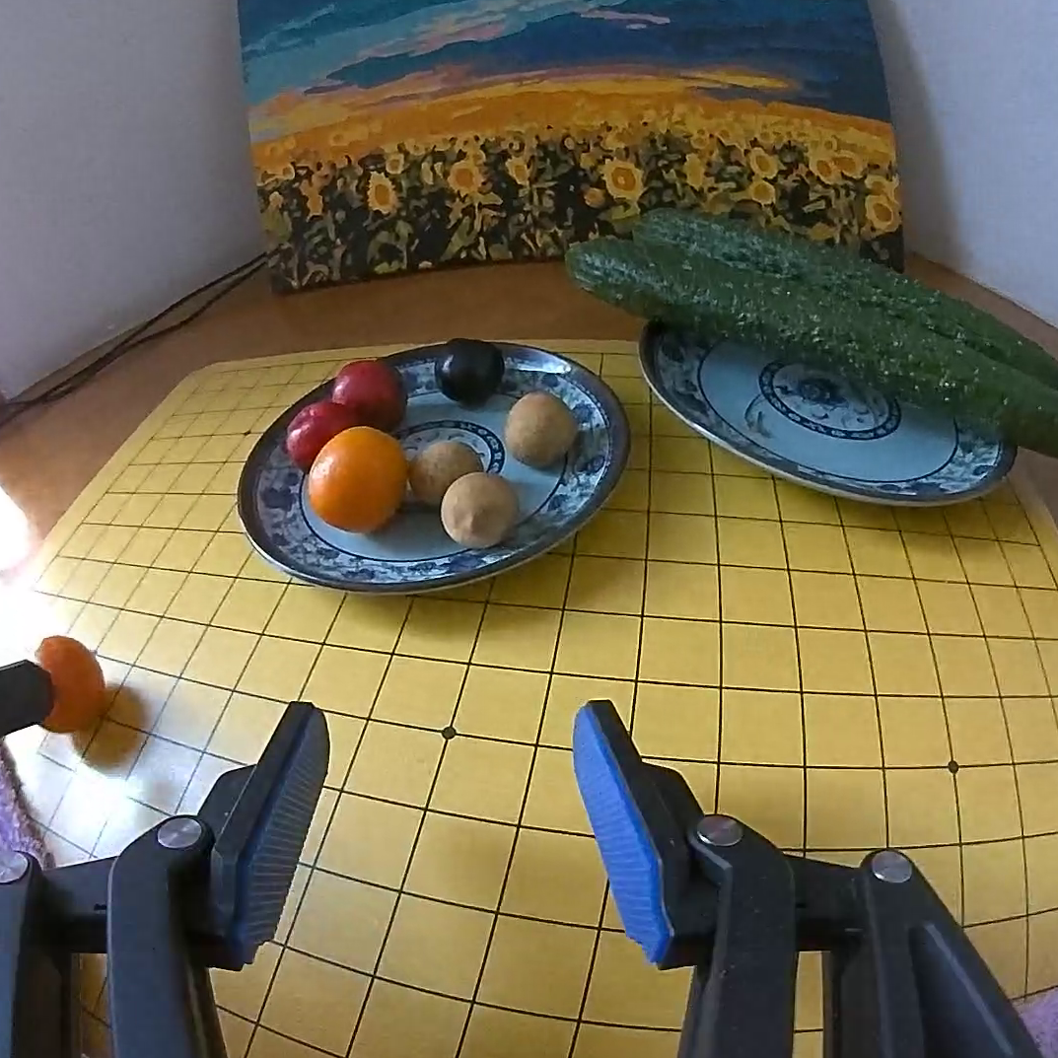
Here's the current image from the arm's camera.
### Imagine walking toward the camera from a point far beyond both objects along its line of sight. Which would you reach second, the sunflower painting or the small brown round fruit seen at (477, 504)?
The small brown round fruit

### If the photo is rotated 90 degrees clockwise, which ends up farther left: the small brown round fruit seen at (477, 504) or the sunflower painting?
The small brown round fruit

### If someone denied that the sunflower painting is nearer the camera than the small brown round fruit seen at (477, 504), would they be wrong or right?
Right

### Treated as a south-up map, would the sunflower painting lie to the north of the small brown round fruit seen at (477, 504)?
No

